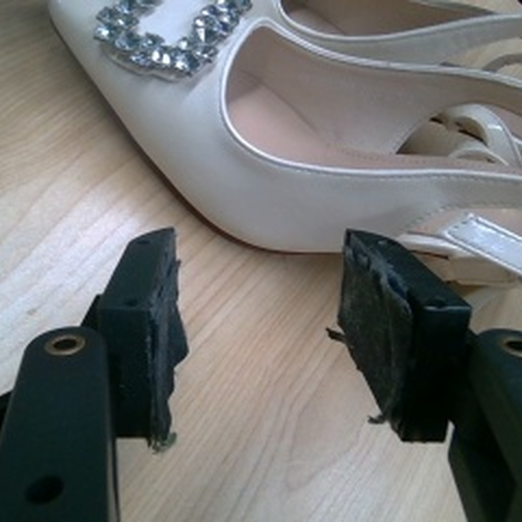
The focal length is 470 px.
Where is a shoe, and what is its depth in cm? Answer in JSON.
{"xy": [214, 129], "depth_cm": 14.9}
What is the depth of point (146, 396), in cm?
7.7
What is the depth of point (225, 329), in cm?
16.2
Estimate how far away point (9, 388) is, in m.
0.128
